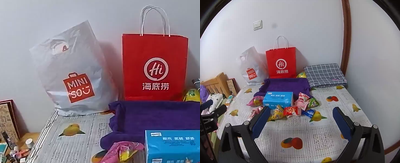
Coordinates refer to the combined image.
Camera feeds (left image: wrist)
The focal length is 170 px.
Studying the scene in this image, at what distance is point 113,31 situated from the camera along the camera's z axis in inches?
25.04

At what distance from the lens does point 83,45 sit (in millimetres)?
510

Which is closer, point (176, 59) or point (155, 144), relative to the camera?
point (155, 144)

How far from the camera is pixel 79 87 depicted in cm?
58.0

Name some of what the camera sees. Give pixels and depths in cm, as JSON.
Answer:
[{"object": "red paper bag", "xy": [154, 66], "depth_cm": 55.7}, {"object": "pink pouch", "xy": [117, 155], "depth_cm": 33.1}, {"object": "white plastic bag", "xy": [73, 71], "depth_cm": 55.2}, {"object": "purple cloth basket", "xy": [161, 118], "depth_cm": 52.9}, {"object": "blue tissue pack", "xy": [177, 151], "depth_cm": 30.9}]

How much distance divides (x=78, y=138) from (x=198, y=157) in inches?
13.50

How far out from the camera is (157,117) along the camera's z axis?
21.24 inches

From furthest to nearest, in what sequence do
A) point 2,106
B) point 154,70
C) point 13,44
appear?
1. point 2,106
2. point 13,44
3. point 154,70

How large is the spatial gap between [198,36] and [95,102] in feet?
1.604

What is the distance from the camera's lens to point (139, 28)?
61.9 cm

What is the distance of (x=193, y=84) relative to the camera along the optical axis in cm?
66.4

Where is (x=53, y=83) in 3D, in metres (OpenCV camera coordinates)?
(-0.163, 0.000, 0.586)

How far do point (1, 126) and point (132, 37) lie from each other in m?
0.780

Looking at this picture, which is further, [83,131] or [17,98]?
[17,98]

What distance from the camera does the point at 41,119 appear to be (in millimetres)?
821

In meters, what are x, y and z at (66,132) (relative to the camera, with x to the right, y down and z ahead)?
(-0.111, 0.159, 0.523)

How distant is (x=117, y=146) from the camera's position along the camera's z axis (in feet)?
1.141

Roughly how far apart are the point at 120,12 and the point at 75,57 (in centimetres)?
25.1
